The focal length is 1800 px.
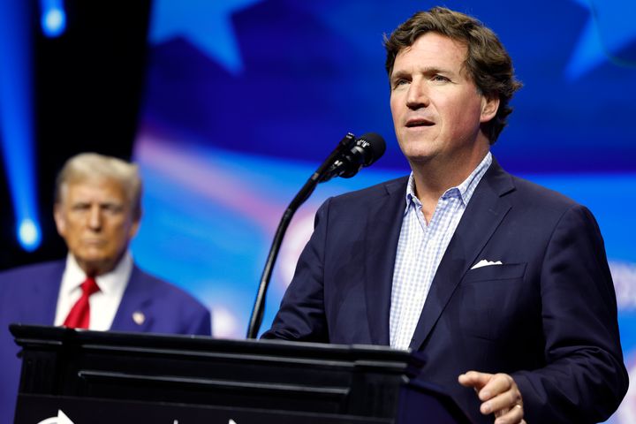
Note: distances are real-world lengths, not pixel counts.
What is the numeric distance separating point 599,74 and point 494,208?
280cm

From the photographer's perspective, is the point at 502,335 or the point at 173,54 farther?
the point at 173,54

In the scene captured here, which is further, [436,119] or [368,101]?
[368,101]

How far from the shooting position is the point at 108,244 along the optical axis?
30.1ft

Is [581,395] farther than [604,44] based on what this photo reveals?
No

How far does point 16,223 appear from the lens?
1022 centimetres

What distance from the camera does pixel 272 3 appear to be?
9039mm

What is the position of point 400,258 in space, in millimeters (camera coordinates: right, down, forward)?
(227, 127, 4953)

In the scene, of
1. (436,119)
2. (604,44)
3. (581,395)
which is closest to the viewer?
(581,395)

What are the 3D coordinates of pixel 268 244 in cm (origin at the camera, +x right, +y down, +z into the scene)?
(-23, 15, 863)

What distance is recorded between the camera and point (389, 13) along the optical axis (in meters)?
8.42

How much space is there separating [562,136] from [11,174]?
3918 millimetres

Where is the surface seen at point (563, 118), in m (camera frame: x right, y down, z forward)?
(1.04, -0.40, 7.65)

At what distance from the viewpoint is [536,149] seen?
7656 millimetres

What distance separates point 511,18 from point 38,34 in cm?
341

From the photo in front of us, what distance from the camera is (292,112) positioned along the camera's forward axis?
28.6 feet

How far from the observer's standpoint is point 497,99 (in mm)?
5461

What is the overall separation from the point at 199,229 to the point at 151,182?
0.56 m

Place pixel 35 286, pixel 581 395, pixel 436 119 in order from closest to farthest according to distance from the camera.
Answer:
pixel 581 395
pixel 436 119
pixel 35 286

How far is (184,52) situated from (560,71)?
2419mm

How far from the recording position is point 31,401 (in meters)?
3.68

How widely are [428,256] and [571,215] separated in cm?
43

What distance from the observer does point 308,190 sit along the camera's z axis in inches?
182
